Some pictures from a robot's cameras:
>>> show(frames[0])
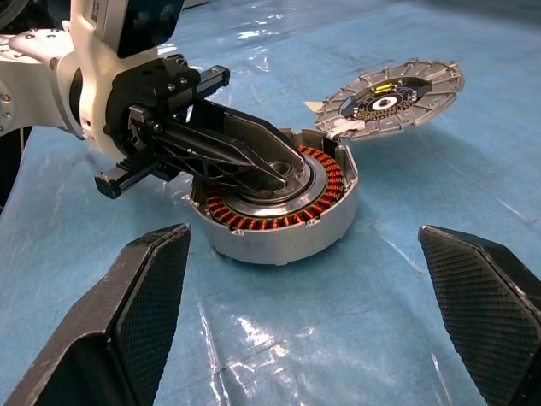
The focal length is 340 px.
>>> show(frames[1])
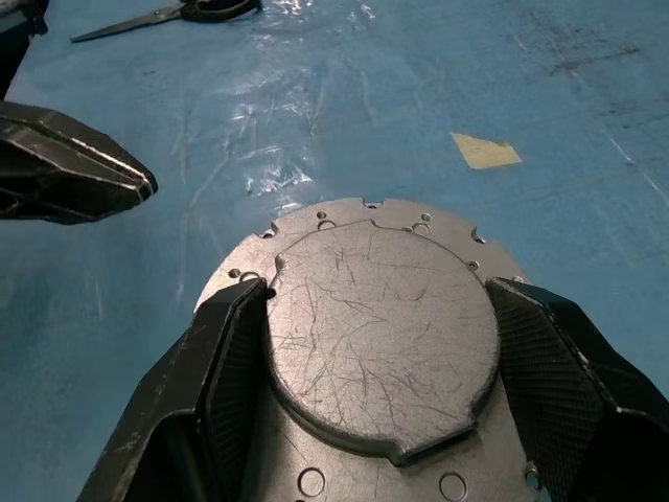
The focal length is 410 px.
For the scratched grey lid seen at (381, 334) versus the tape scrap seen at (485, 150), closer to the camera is the scratched grey lid.
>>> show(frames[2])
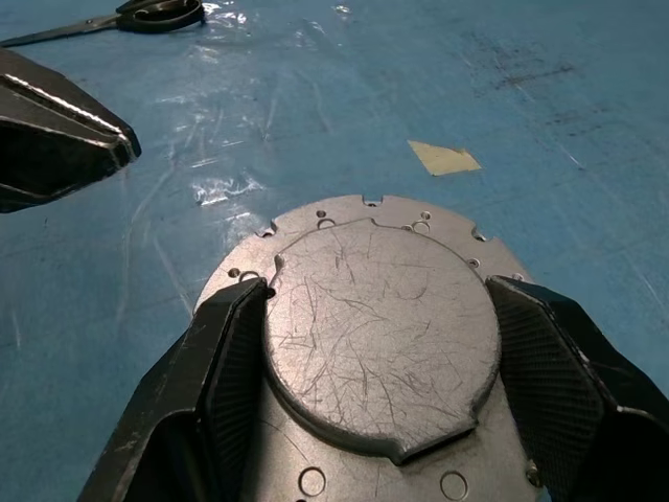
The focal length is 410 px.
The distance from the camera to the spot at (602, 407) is 0.060 m.
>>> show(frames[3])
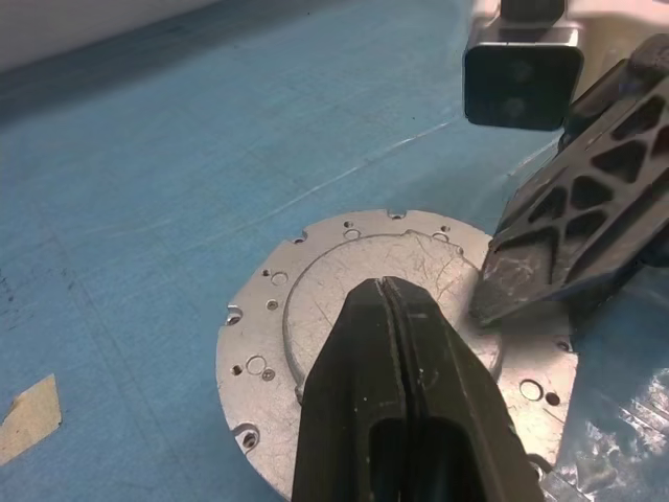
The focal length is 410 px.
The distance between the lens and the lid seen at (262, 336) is 0.112 m.
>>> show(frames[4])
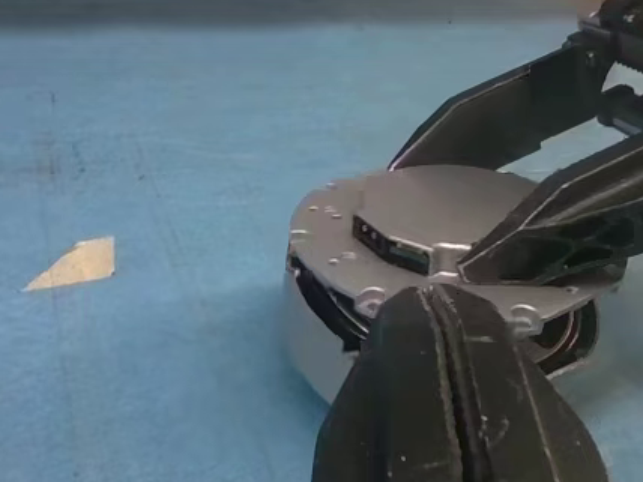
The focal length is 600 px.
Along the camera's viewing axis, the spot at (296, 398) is 0.179 m out.
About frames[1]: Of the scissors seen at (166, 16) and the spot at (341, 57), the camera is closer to the spot at (341, 57).
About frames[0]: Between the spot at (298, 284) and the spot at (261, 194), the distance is 0.049 m.
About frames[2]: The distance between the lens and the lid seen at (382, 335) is 0.089 m.
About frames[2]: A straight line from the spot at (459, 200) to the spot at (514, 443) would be 0.118 m long.
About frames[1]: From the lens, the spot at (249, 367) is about 0.083 m away.
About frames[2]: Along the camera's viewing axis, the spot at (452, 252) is 0.104 m out.
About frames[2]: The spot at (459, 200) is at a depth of 0.180 m.
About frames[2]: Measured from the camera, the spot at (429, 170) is 0.194 m away.
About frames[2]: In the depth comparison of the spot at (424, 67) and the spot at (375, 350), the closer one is the spot at (375, 350).
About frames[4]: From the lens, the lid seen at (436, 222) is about 0.150 m away.
